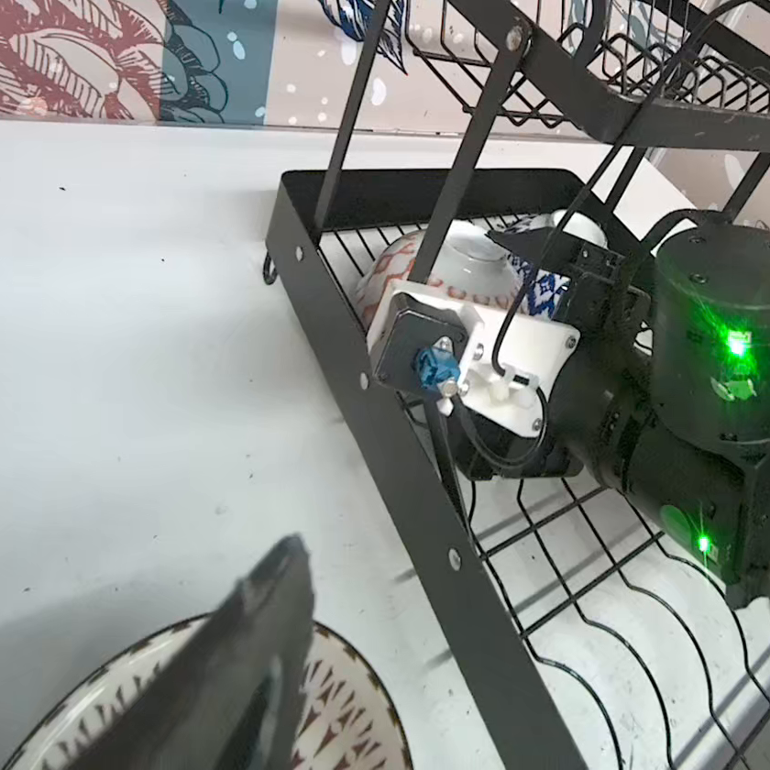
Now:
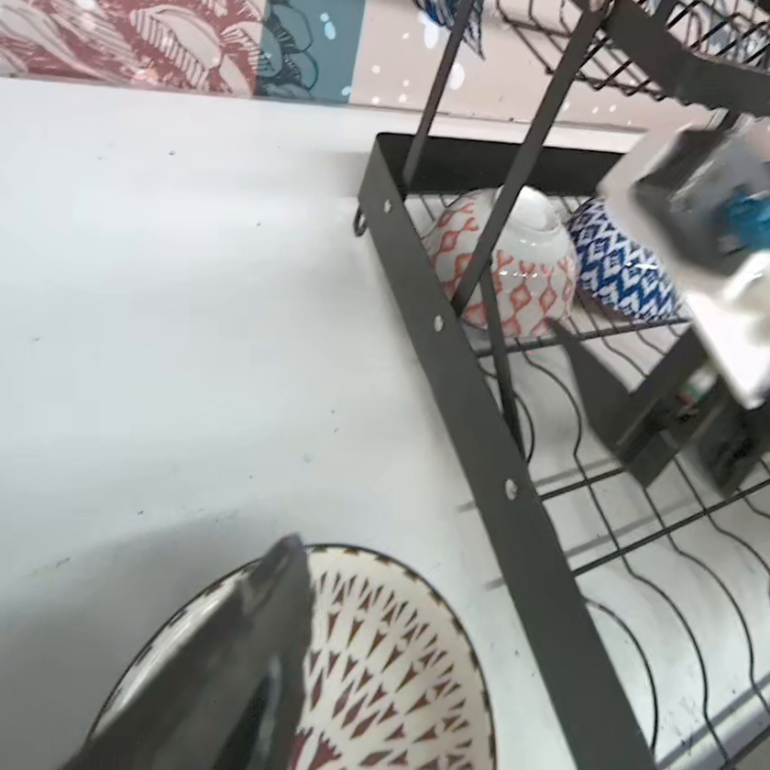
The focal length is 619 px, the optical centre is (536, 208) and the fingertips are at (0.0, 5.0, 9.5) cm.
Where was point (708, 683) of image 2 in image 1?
[669, 723]
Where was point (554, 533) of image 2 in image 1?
[500, 591]
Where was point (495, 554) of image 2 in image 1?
[439, 623]
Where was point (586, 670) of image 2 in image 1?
[538, 737]
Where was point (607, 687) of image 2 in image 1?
[562, 751]
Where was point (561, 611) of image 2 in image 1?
[511, 678]
